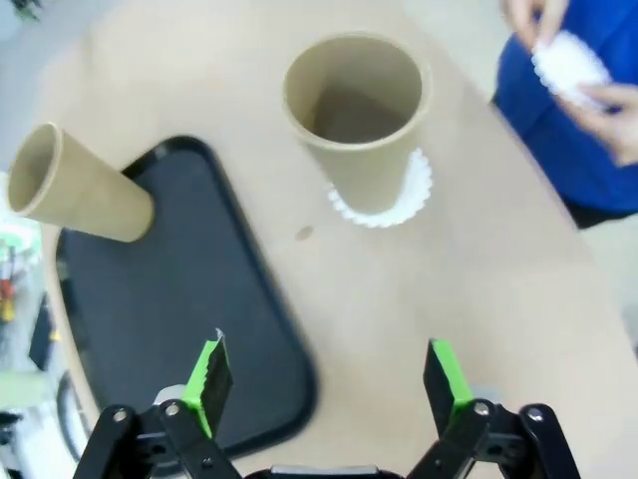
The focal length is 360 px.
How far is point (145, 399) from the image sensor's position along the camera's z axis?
33.1 centimetres

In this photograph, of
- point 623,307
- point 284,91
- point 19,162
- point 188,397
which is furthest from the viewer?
point 623,307

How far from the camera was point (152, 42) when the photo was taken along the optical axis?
442 millimetres

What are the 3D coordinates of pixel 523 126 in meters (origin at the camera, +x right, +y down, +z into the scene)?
(0.296, -0.183, 0.461)

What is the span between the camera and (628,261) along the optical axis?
102.9cm

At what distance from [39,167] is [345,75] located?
293mm

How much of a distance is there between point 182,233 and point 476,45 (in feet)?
4.869

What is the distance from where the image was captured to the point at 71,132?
0.437 meters

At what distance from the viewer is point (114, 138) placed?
0.412m

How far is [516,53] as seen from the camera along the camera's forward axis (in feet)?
1.383

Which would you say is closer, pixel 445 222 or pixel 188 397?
pixel 188 397

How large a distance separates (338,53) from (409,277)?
0.639 ft

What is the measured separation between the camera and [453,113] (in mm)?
335

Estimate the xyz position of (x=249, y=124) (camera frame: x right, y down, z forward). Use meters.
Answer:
(-0.082, -0.136, 0.373)

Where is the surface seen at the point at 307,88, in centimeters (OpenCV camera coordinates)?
(-1.1, -10.3, 21.7)

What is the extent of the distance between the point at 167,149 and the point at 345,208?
0.218m

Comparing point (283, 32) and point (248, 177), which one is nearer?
point (248, 177)

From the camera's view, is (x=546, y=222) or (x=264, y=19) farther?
(x=264, y=19)

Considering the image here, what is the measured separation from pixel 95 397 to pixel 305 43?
1.592 feet

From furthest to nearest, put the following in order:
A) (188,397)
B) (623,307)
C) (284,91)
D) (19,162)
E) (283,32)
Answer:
(623,307)
(283,32)
(19,162)
(284,91)
(188,397)

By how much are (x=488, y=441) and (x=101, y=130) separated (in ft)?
1.770

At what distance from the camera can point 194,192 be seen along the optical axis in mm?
364

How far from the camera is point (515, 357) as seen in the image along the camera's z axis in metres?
0.281
